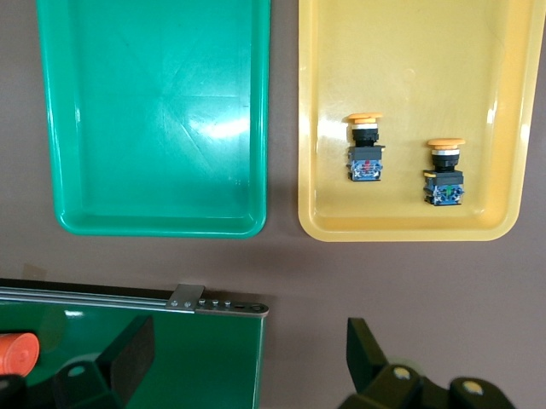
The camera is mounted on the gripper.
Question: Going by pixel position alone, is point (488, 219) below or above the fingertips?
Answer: above

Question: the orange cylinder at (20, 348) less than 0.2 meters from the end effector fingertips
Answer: no

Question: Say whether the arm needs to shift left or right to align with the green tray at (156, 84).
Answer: left

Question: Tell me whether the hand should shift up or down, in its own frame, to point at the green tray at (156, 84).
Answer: up

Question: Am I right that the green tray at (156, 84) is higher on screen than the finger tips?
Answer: yes

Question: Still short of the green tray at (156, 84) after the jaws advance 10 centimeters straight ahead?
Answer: yes

